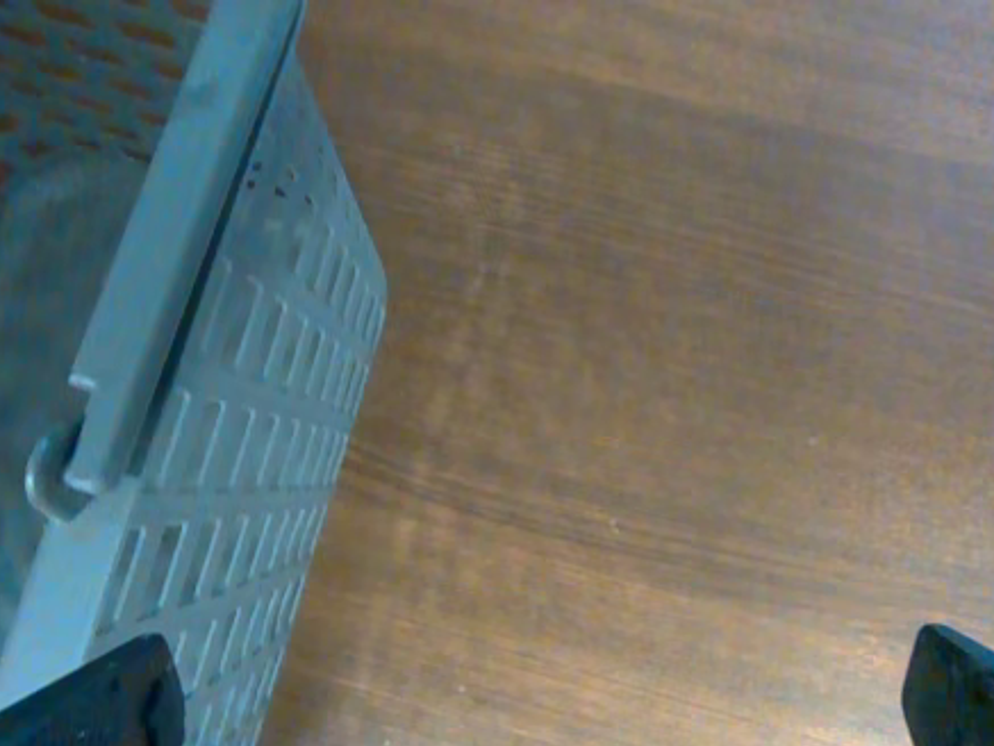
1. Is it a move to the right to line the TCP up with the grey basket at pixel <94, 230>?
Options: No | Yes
No
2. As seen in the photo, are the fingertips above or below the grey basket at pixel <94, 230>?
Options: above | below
below
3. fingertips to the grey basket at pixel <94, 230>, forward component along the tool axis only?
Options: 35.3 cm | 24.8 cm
35.3 cm
